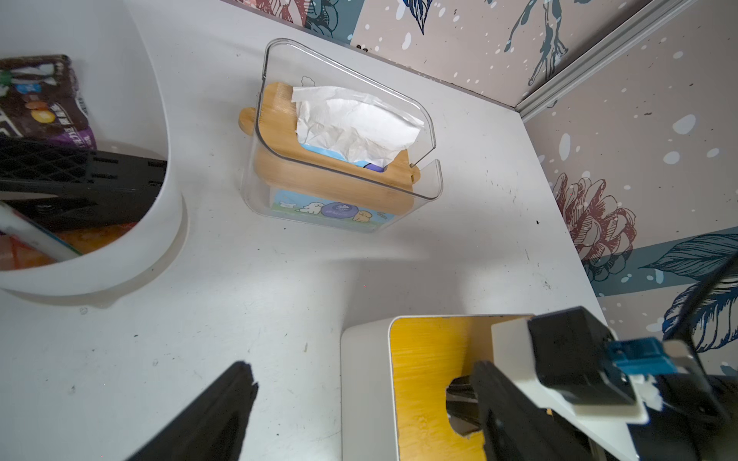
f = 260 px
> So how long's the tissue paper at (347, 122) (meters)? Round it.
0.12 m
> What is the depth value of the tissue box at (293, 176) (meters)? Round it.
0.22 m
